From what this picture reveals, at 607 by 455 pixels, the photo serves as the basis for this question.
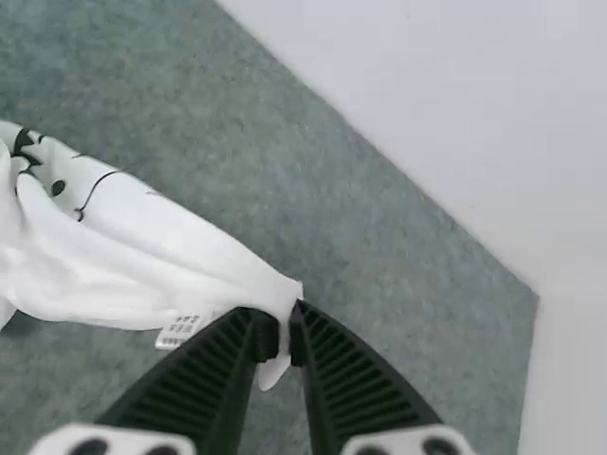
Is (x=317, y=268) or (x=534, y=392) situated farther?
(x=534, y=392)

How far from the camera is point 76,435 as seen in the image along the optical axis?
0.230 feet

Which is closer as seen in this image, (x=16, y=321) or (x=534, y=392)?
(x=16, y=321)

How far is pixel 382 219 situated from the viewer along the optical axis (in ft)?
1.541

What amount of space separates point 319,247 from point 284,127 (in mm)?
124

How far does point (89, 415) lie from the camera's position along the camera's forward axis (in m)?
0.281

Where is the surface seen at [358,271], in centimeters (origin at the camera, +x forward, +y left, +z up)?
(43.4, -4.6, -4.5)

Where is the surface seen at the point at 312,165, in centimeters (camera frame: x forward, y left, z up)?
(43.2, 0.0, 6.3)

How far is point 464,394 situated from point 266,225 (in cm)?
29.9

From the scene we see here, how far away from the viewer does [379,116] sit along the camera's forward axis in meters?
0.469

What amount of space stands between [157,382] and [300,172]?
345 millimetres

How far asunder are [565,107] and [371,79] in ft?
0.591

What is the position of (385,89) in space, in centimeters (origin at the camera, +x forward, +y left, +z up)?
(44.0, -7.5, 14.2)

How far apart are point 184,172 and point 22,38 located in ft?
0.481

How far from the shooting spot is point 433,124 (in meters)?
0.452

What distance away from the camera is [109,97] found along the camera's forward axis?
0.335 meters

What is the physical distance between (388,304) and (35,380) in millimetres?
310

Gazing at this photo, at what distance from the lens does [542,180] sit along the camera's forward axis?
0.456 m

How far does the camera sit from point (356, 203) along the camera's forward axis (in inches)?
17.85

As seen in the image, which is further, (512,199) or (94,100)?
(512,199)

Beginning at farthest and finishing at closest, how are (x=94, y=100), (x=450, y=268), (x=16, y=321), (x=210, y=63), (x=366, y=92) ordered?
(x=450, y=268) > (x=366, y=92) > (x=210, y=63) > (x=94, y=100) > (x=16, y=321)

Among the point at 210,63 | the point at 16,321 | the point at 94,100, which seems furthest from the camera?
the point at 210,63

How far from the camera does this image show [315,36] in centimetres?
42.3
